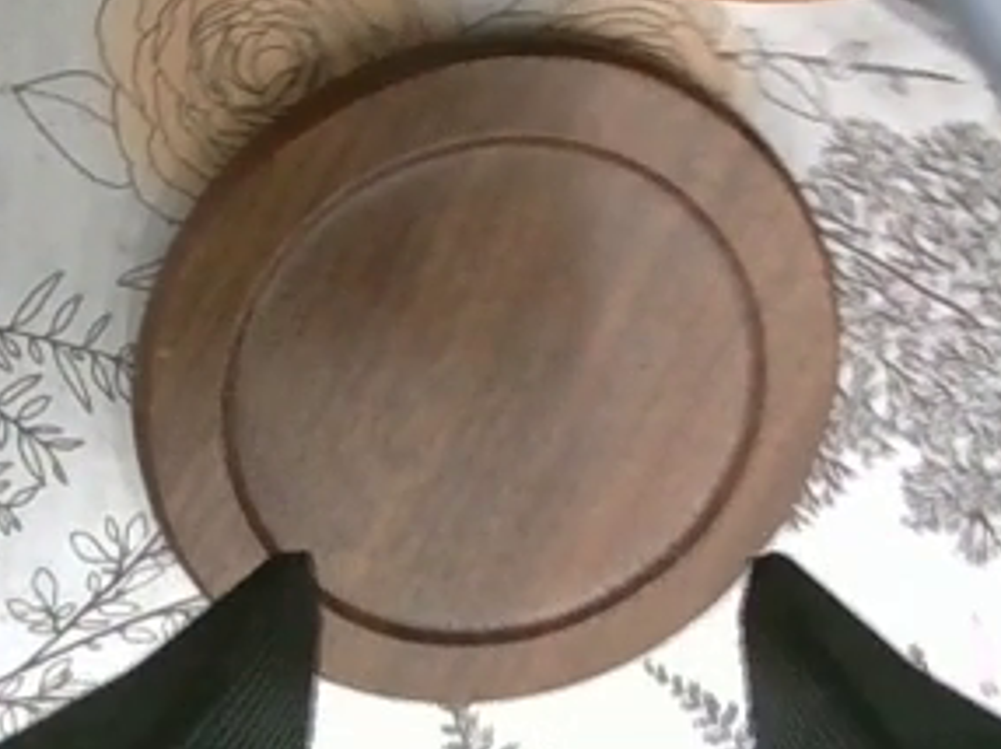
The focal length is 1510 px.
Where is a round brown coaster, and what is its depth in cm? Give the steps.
Position in the image: (491, 313)
Edge pixels: (138, 378), (831, 378)
Size in the image = 831 − 138 = 693 px
Actual size ≈ 8.8 cm
Distance from the camera = focal length × actual size / size in the image = 1510 × 8.8 / 693 = 19.2 cm
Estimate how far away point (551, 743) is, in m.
0.22
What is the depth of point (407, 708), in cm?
21.2
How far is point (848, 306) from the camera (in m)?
0.20
